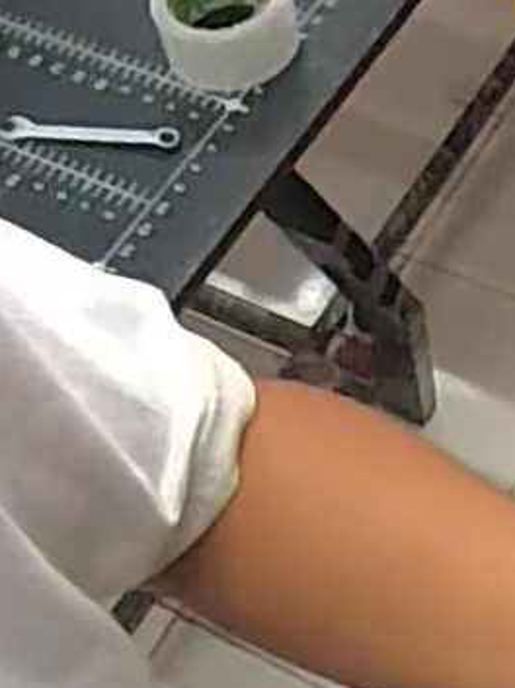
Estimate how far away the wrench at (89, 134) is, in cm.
91.6
